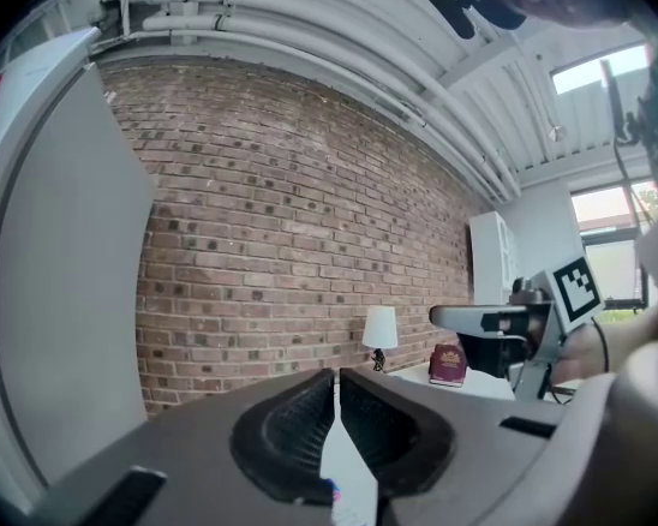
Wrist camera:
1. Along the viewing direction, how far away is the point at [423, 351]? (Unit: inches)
It's 40.1 in away.
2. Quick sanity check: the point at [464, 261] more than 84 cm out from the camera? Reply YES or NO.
YES
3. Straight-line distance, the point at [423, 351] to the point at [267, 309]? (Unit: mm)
About 1008 mm apart.
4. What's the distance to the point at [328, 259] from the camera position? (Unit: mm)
About 816 mm from the camera.
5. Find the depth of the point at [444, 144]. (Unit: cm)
Estimated at 130.7 cm.
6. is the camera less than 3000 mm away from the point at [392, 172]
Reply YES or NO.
YES
